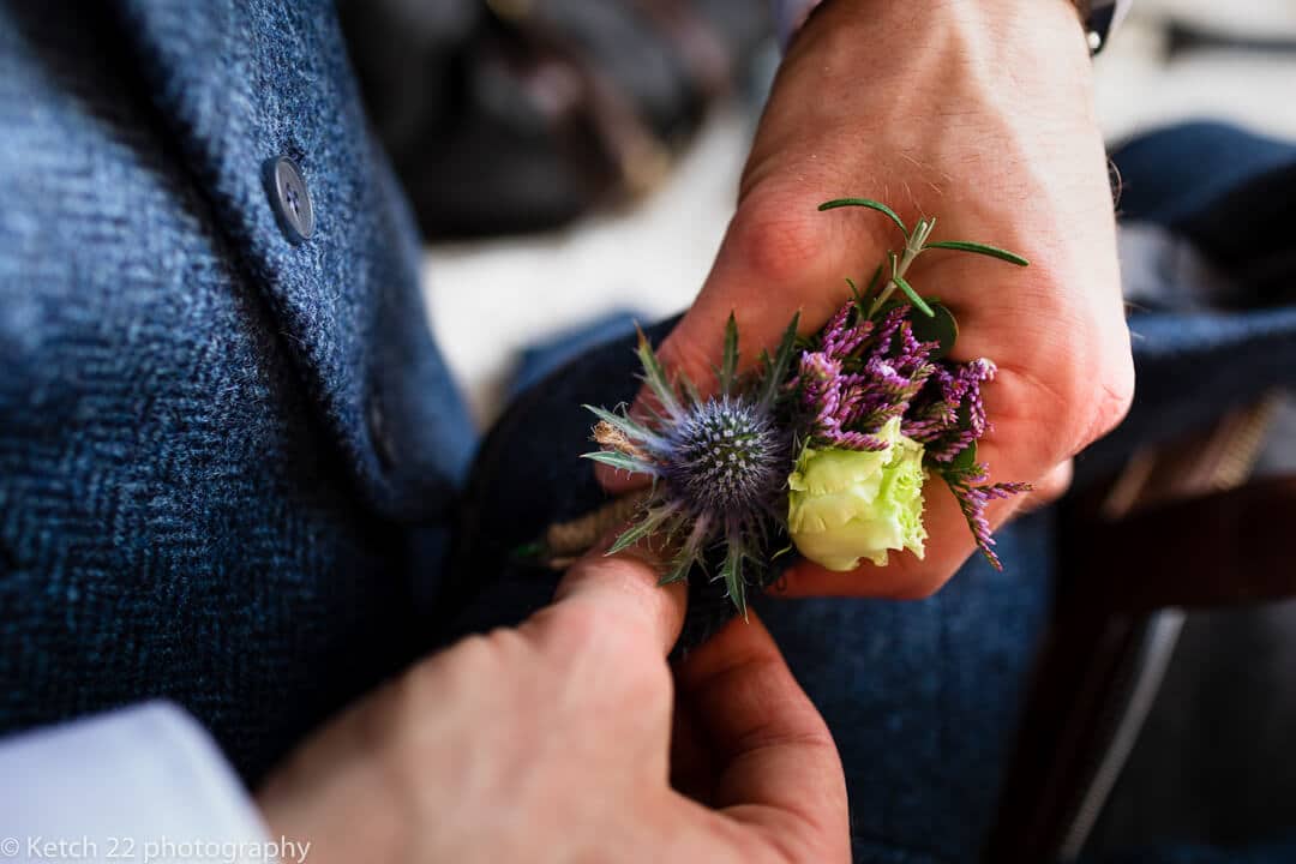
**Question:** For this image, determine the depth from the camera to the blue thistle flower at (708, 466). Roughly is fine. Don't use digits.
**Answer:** Nineteen centimetres

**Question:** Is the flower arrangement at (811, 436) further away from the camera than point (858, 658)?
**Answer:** Nope

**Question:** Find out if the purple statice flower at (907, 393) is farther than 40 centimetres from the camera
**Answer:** Nope

